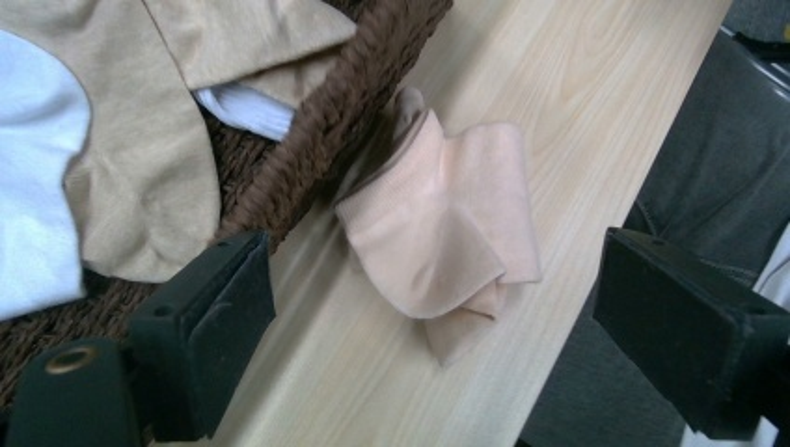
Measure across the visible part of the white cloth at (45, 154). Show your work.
Real size ≈ 11.0 cm
Edge pixels: (45, 51), (45, 306)
Size in the image = 306 - 51 = 255 px
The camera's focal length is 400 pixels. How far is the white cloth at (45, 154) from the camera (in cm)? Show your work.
Distance from the camera = focal length · real size / size in the image = 400 · 11.0 / 255 = 17.3 cm
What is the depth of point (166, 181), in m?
0.189
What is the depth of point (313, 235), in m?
0.208
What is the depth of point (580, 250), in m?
0.234
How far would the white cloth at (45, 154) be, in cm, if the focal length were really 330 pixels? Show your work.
Distance from the camera = focal length · real size / size in the image = 330 · 11.0 / 255 = 14.2 cm
